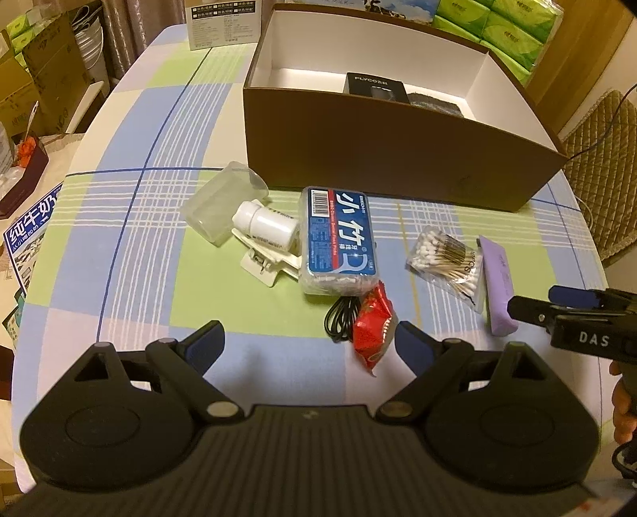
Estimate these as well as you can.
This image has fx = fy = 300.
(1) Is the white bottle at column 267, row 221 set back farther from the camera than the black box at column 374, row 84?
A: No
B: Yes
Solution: A
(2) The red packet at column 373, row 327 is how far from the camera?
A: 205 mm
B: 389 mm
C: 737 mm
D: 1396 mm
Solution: A
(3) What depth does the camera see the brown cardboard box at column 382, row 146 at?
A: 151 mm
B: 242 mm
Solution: B
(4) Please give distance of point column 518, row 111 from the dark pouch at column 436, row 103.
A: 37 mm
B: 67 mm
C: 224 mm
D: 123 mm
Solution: D
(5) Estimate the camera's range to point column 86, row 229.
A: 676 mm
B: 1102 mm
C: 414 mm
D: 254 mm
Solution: D
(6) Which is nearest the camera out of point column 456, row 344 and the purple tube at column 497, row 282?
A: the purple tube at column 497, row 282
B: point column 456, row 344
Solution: B
